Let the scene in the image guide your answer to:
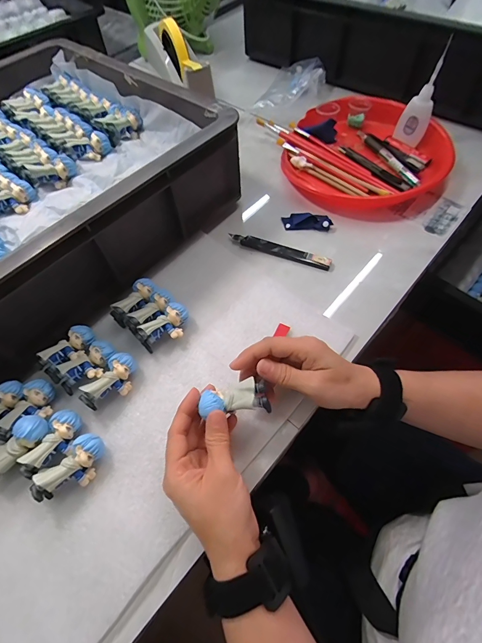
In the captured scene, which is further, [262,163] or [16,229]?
[262,163]

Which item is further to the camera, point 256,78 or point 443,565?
point 256,78

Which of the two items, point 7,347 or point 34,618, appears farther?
point 7,347

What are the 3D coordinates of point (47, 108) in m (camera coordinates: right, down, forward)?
(-0.291, -0.321, 0.486)

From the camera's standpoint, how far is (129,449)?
1.027ft

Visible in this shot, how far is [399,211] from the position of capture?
0.456 metres

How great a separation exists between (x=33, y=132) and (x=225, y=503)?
0.539 meters

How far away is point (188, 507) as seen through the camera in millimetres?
243

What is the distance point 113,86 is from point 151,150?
0.421 feet

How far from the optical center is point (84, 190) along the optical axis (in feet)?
1.378

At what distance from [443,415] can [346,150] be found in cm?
41.1

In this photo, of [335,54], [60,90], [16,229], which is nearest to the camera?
[16,229]

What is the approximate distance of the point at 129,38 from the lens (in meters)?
0.788

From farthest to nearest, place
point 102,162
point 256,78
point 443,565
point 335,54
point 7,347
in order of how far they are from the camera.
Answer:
point 256,78 → point 335,54 → point 102,162 → point 7,347 → point 443,565

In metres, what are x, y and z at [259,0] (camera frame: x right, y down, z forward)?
(0.035, -0.599, 0.602)

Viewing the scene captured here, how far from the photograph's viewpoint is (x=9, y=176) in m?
0.405

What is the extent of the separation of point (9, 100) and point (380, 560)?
0.813 meters

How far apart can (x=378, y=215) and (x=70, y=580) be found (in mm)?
522

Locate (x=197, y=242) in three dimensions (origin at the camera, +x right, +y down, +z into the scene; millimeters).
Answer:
(-61, -110, 446)

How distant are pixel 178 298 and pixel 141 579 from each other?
0.274 meters

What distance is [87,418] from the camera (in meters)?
0.329

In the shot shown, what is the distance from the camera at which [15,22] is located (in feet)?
2.410

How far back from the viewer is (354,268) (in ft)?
1.347
